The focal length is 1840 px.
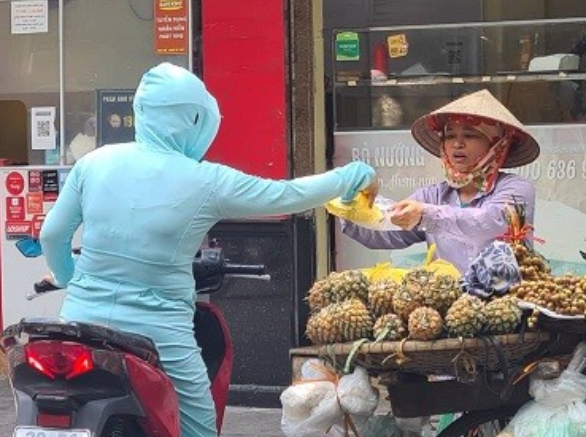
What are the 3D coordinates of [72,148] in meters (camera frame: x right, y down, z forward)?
(-1.28, -0.41, 10.69)

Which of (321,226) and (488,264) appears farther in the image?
(321,226)

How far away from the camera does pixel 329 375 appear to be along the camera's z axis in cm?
561

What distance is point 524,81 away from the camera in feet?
31.2

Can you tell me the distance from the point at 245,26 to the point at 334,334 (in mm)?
4636

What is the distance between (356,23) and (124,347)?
5.10 m

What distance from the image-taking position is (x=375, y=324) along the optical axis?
5347 millimetres

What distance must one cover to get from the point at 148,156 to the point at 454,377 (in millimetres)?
1179

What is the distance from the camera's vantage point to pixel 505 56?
956 cm

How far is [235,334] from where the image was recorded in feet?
32.4

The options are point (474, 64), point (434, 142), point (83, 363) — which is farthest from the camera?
point (474, 64)

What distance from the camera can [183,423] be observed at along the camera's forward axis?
5790 mm

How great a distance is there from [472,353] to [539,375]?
239 mm

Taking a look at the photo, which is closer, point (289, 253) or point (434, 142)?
point (434, 142)

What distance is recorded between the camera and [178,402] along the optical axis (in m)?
5.73

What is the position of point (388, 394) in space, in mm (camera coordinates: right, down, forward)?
(287, 530, 5580)

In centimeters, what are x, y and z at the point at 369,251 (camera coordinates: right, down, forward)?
(41, 18, 988)

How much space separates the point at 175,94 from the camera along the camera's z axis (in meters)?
5.70

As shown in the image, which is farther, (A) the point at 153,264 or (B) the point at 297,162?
(B) the point at 297,162

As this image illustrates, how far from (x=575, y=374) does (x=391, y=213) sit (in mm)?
868

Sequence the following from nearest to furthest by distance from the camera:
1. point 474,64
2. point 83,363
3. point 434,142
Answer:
point 83,363
point 434,142
point 474,64

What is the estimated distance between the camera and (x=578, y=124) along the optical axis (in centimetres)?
936

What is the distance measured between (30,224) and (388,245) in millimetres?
4840
